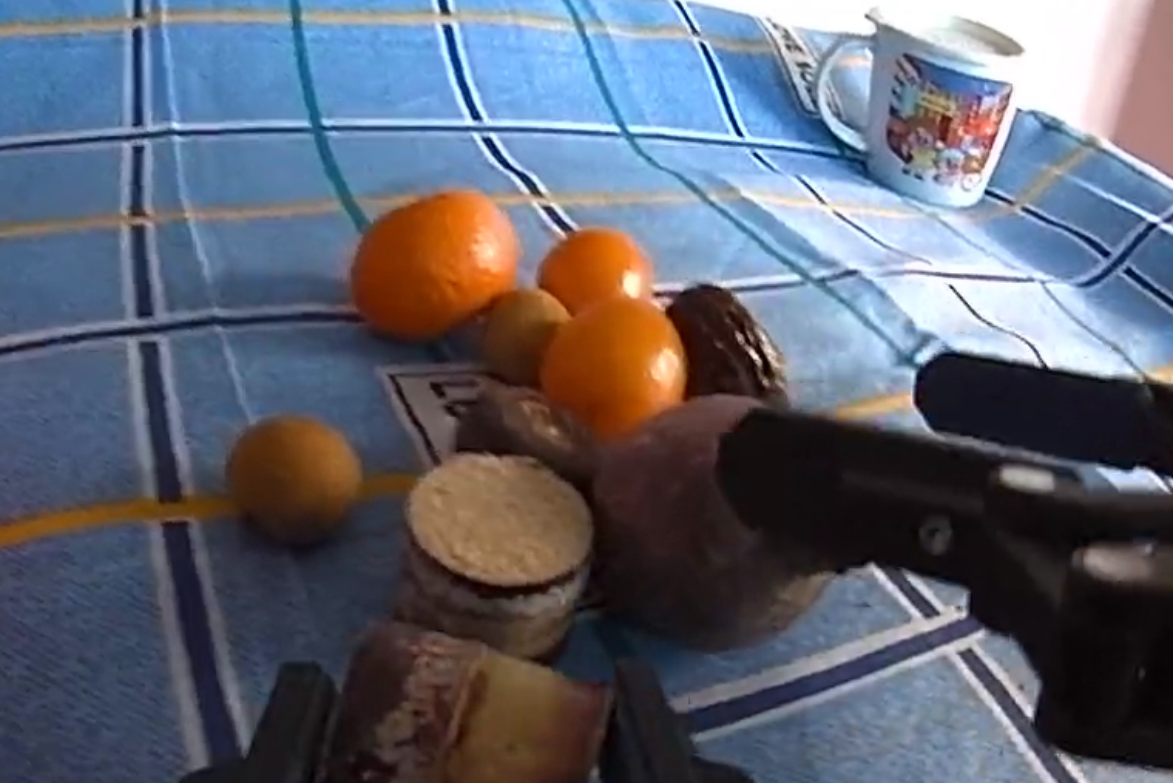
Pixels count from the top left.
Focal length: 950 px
1. Before I do anything, I need to know how wide the small brown round fruit at [289, 471] is. (in centimetres) A rough figure will do.
3
2. Depth of the small brown round fruit at [289, 471] from the viewer (centimetres)? A rough figure will do.
18
3. I want to know how far the printed mug is from the camera. (in centimetres) A rough figure will do.
44
